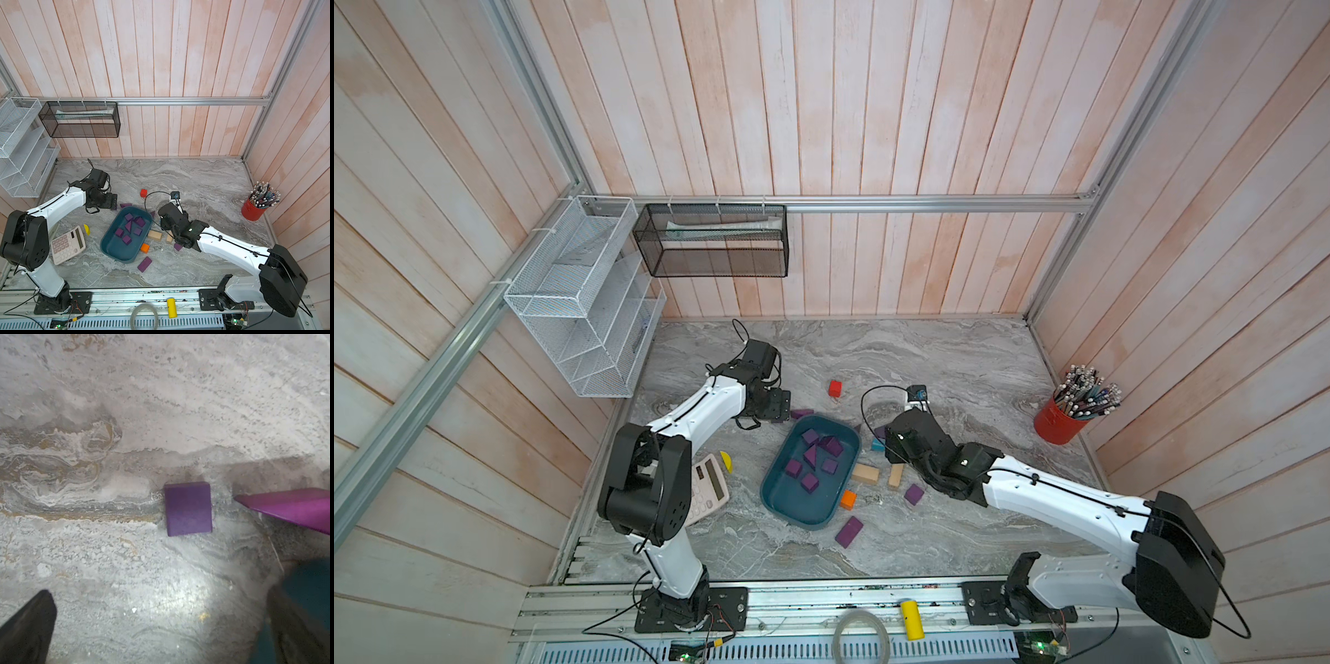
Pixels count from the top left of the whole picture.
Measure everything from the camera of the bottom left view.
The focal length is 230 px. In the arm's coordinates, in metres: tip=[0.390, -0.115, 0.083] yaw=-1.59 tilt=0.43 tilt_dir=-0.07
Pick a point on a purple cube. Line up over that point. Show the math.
Purple cube: at (189, 508)
Going straight down, the gripper lands at: (158, 540)
Error right in the image: about 0.019 m
Error up in the image: about 0.024 m
Image right, in the arm's axes = (cos(yaw), sin(yaw)) = (cos(-1.59), sin(-1.59)) = (-0.019, -1.000)
Image up, in the arm's axes = (-sin(yaw), cos(yaw)) = (1.000, -0.019)
Move = error right * image right + error up * image up = 0.019 * (-0.019, -1.000) + 0.024 * (1.000, -0.019) = (0.024, -0.019) m
New position = tip + move = (0.390, -0.115) + (0.024, -0.019) = (0.414, -0.134) m
Distance to move = sqrt(0.024^2 + (-0.019)^2) = 0.031 m
Lined up before moving (within 0.02 m)? 0.031 >= 0.02, so no
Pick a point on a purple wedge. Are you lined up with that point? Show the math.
Purple wedge: at (306, 510)
Going straight down, the gripper lands at: (158, 540)
Error right in the image: about 0.084 m
Error up in the image: about 0.026 m
Image right, in the arm's axes = (cos(yaw), sin(yaw)) = (cos(-1.59), sin(-1.59)) = (-0.019, -1.000)
Image up, in the arm's axes = (-sin(yaw), cos(yaw)) = (1.000, -0.019)
Move = error right * image right + error up * image up = 0.084 * (-0.019, -1.000) + 0.026 * (1.000, -0.019) = (0.024, -0.084) m
New position = tip + move = (0.390, -0.115) + (0.024, -0.084) = (0.414, -0.199) m
Distance to move = sqrt(0.024^2 + (-0.084)^2) = 0.087 m
Lined up (within 0.02 m)? 0.087 >= 0.02, so no
